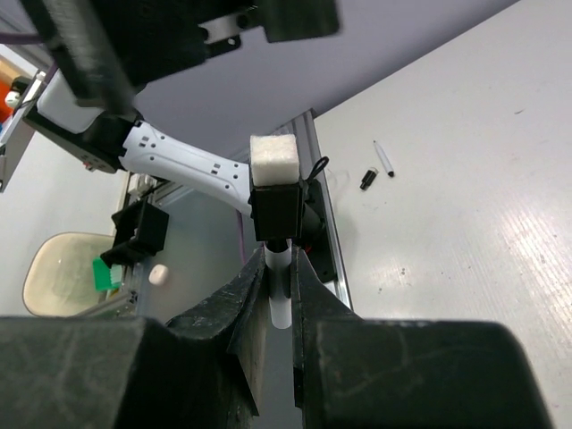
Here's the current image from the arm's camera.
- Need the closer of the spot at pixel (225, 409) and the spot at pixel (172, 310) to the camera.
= spot at pixel (225, 409)
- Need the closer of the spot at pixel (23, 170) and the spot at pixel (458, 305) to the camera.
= spot at pixel (458, 305)
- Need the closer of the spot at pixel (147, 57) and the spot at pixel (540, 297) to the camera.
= spot at pixel (147, 57)
